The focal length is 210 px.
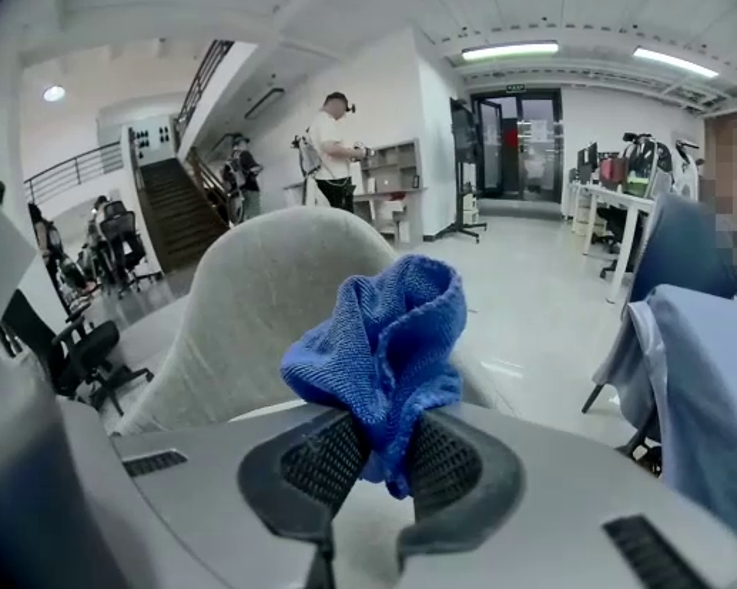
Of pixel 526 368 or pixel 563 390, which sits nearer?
pixel 563 390

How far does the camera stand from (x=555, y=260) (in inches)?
70.85

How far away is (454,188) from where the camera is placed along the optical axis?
316.9 centimetres

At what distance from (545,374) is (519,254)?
1.694 m

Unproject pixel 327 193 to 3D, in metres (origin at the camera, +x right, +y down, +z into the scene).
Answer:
(-0.397, -0.941, 1.892)

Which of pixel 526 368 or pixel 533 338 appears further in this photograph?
pixel 533 338

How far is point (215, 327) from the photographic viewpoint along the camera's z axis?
26.8 centimetres

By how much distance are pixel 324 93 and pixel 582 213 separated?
4430mm

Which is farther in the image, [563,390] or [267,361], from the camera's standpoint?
[563,390]

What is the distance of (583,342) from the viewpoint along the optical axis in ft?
2.948

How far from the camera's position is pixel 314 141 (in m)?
1.636

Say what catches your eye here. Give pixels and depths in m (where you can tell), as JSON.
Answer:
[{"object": "blue cloth", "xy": [382, 352]}, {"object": "chair", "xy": [260, 297], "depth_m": 0.273}]

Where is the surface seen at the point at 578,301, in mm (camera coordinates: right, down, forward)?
(1549, 68, 1188)

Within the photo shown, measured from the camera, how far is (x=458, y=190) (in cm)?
260.2

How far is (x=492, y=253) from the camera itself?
2.183m

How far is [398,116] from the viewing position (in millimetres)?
2251

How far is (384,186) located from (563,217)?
3708 millimetres

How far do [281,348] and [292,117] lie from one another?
459.4 cm
